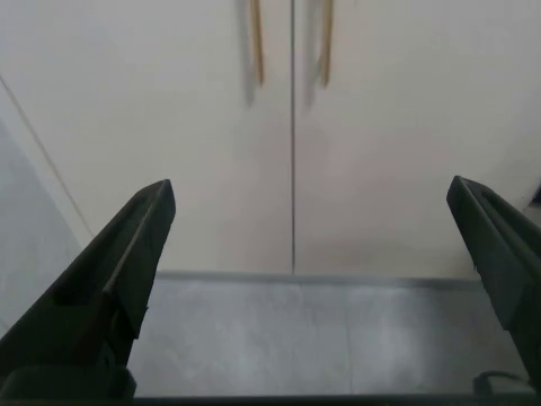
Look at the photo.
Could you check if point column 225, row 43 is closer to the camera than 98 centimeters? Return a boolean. True
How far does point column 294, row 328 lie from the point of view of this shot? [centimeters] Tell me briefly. Around 80.4 centimeters.
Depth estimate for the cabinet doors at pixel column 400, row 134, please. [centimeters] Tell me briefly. I'd say 50.1 centimeters.
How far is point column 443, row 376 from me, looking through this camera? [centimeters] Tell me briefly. The camera is 70.9 centimeters from point column 443, row 376.
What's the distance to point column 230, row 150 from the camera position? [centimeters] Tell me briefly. The camera is 54.2 centimeters from point column 230, row 150.
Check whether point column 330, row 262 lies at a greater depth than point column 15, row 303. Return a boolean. True
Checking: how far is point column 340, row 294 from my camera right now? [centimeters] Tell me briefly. That's 85.5 centimeters.
